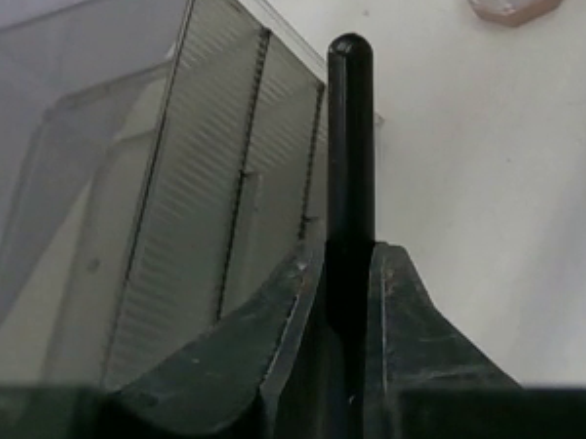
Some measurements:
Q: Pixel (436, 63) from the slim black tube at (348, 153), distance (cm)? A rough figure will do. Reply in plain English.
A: Somewhere around 34 centimetres.
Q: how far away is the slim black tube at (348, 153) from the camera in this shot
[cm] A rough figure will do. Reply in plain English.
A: Looks like 14 centimetres.
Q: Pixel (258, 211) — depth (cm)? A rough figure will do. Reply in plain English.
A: It's 39 centimetres away.
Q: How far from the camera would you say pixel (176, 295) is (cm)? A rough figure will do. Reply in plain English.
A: Estimated at 34 centimetres.
